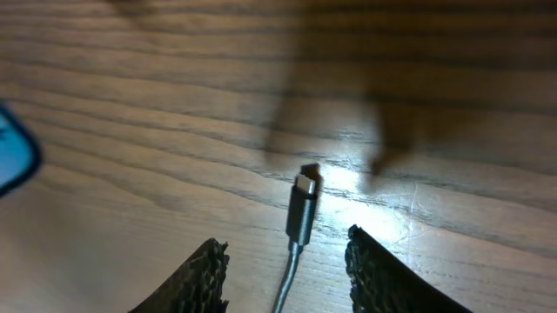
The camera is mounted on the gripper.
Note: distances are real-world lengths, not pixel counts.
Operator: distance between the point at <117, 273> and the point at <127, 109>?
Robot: 0.139 metres
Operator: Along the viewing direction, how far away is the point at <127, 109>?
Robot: 0.128 metres
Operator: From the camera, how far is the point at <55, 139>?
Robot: 0.156 metres
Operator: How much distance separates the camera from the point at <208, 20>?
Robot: 0.097 metres
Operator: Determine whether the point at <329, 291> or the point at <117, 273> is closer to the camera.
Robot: the point at <329, 291>
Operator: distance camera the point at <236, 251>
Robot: 0.149 metres
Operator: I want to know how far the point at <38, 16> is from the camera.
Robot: 0.121 metres
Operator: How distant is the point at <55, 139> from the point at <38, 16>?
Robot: 0.065 metres
